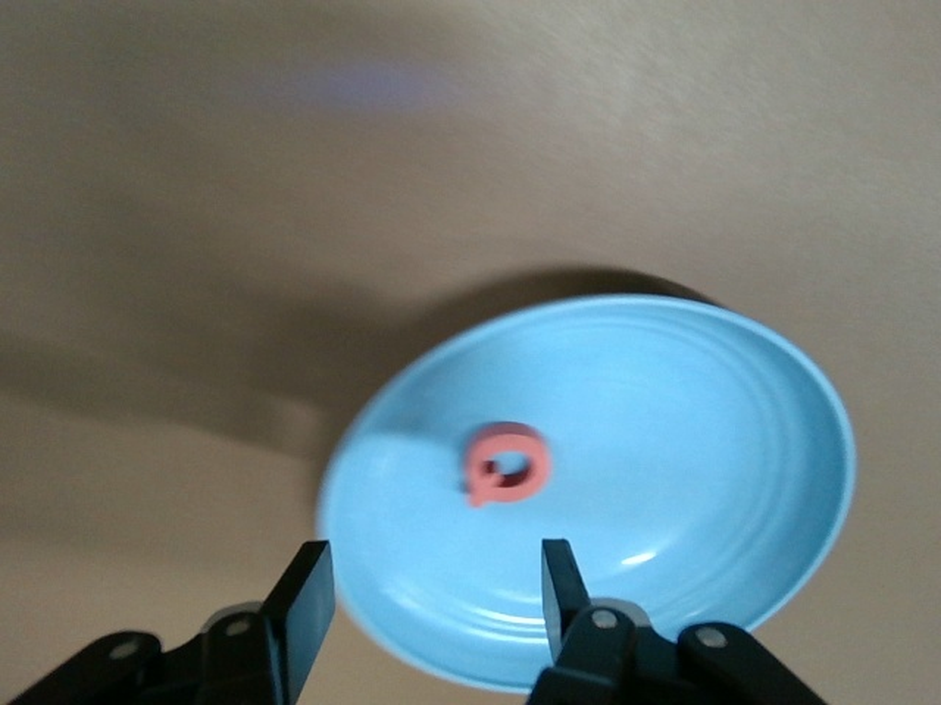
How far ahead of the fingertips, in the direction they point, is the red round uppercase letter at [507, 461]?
Approx. 4.9 centimeters
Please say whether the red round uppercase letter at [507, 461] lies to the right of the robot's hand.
Yes
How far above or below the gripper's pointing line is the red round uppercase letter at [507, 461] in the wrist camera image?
Up by 1.4 centimeters
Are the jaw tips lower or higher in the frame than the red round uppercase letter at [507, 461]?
Lower
